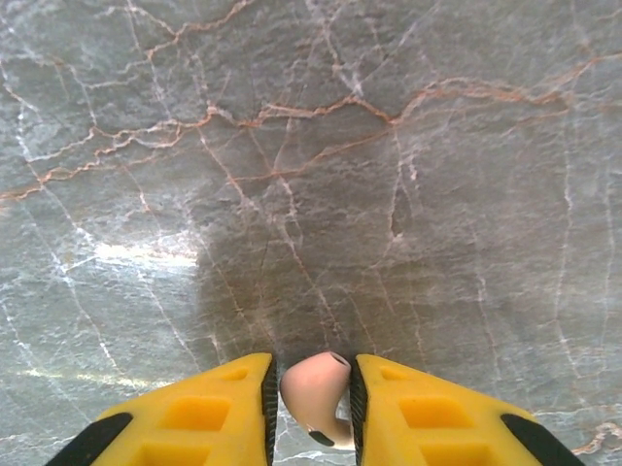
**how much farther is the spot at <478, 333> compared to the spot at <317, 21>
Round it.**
1 inch

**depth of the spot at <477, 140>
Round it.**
3 inches

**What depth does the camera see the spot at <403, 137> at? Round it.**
3 inches

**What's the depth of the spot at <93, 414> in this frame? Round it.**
4 inches

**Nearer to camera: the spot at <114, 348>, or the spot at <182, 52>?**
The spot at <182, 52>

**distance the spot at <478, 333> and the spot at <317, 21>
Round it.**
3 inches

